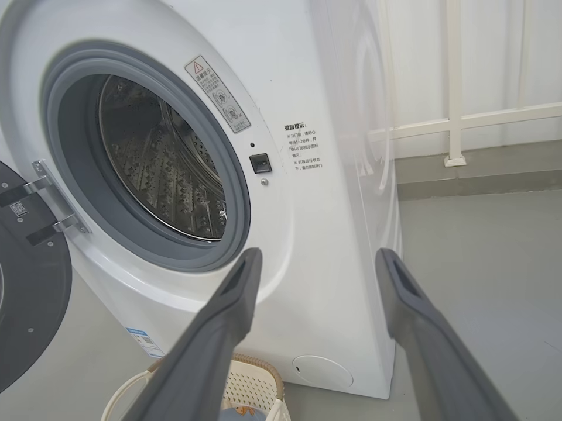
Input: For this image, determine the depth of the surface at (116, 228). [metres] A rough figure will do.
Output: That's 0.48 metres.
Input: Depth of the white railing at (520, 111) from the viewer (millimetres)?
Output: I'd estimate 768 millimetres.
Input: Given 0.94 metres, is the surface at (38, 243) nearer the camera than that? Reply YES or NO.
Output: YES.
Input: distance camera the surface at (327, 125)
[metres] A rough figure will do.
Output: Its depth is about 0.24 metres.
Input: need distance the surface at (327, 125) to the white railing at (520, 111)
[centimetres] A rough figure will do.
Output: I'd say 87 centimetres.
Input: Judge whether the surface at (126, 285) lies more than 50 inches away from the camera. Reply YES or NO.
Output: NO.
